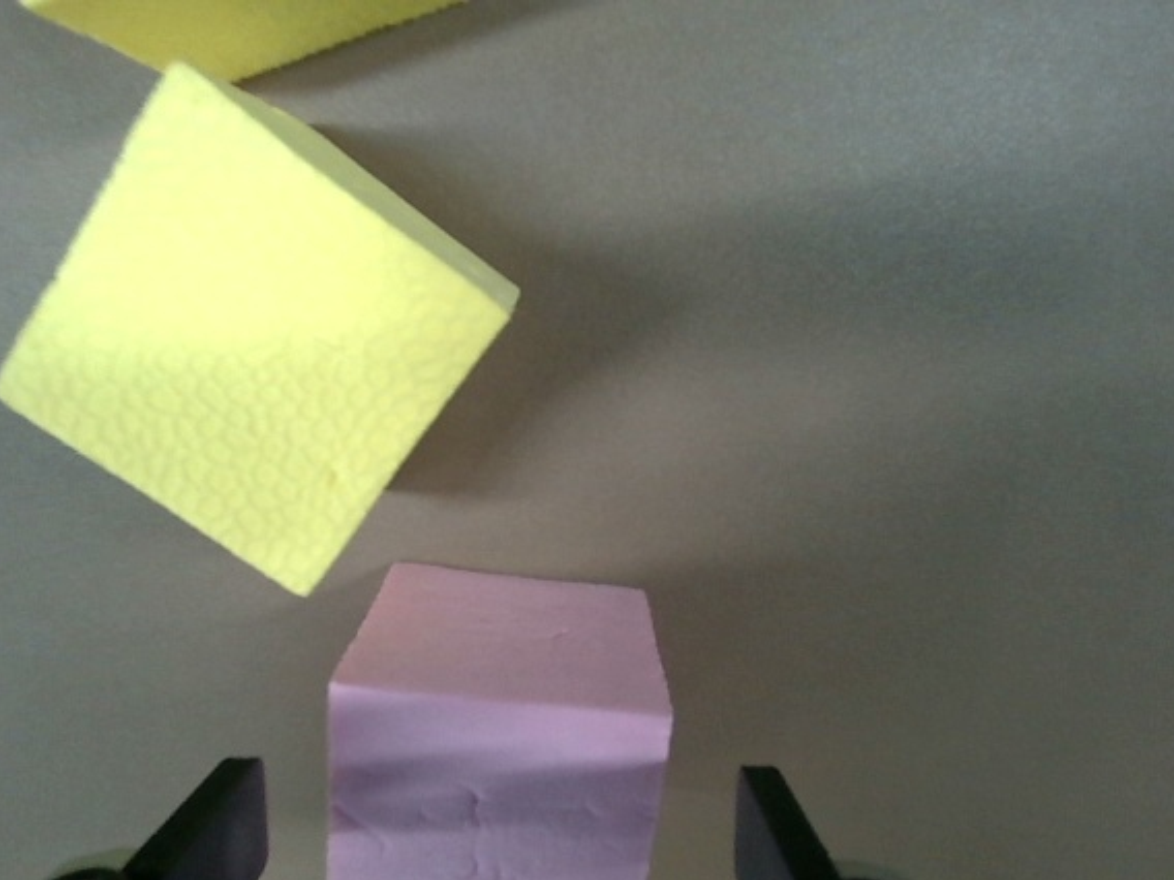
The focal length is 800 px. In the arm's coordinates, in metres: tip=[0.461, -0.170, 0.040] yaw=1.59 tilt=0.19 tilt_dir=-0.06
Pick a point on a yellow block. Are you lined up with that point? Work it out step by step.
Yellow block: at (246, 341)
Spot straight below the gripper: (501, 807)
Error right in the image ≈ -0.033 m
Error up in the image ≈ 0.096 m
Image right, in the arm's axes = (cos(yaw), sin(yaw)) = (cos(1.59), sin(1.59)) = (-0.019, 1.000)
Image up, in the arm's axes = (-sin(yaw), cos(yaw)) = (-1.000, -0.019)
Move = error right × image right + error up × image up = -0.033 × (-0.019, 1.000) + 0.096 × (-1.000, -0.019) = (-0.095, -0.035) m
Goal = tip + move = (0.461, -0.170) + (-0.095, -0.035) = (0.366, -0.205) m
Distance to move = √((-0.095)² + (-0.035)²) = 0.101 m
Lined up (within 0.02 m)? 0.101 ≥ 0.02, so no
